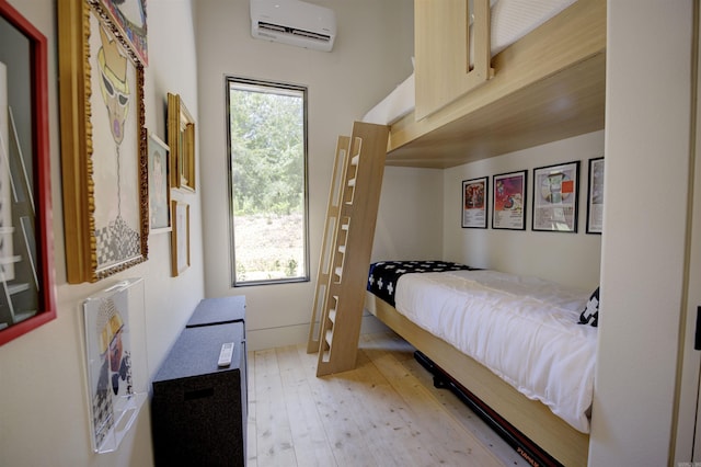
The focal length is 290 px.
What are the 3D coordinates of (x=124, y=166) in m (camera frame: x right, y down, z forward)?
(-0.72, -0.21, 0.92)

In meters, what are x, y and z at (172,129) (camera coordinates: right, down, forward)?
(-0.90, -0.53, 1.48)

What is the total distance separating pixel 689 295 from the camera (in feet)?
2.33

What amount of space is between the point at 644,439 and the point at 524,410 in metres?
0.56

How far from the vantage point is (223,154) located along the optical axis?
268cm

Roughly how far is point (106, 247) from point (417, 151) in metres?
2.26

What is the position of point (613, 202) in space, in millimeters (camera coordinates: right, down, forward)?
(770, -91, 853)

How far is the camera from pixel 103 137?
0.78 metres

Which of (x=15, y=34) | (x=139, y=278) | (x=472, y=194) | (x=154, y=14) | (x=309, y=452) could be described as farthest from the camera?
(x=472, y=194)

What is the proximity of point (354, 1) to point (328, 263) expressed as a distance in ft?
8.97

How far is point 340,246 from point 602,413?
184cm

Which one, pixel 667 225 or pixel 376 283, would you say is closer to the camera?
pixel 667 225

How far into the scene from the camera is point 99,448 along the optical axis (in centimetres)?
76

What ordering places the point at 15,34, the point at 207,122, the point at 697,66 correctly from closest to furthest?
the point at 15,34, the point at 697,66, the point at 207,122

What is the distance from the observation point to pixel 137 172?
1030mm

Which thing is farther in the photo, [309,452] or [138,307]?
[309,452]

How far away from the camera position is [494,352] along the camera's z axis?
1.40m

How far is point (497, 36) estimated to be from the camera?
125cm

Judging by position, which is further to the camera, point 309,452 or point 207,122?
point 207,122

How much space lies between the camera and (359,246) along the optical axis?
236cm

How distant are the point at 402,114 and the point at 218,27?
74.2 inches

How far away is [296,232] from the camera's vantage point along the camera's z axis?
298cm

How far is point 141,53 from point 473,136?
1897 millimetres
